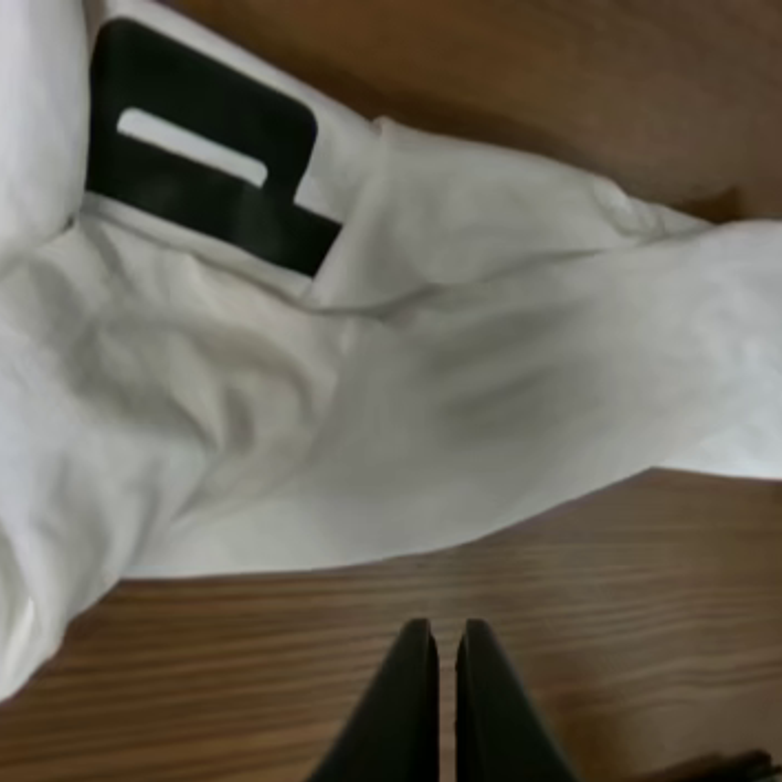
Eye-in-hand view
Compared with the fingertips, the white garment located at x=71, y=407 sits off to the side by 9.4cm left.
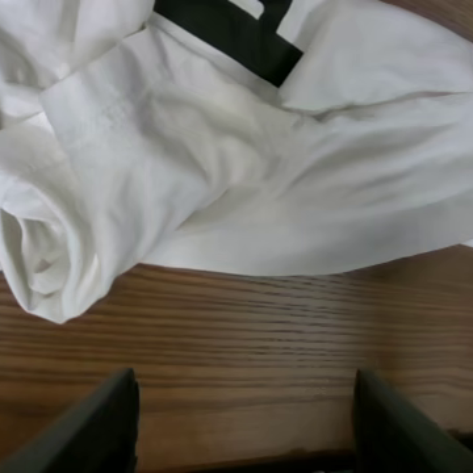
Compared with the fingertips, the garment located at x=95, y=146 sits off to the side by 5.8cm left.
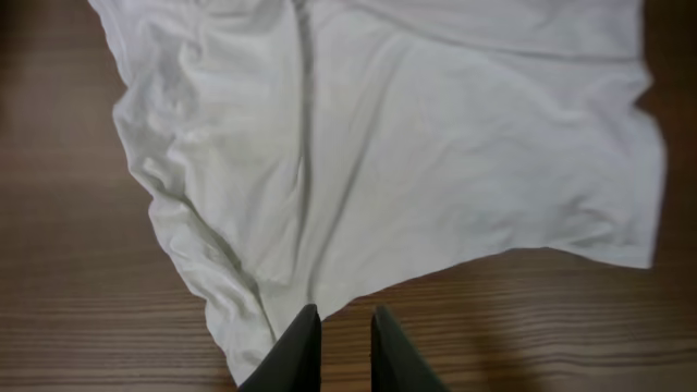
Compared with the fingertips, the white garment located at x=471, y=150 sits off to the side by 14.1cm right.
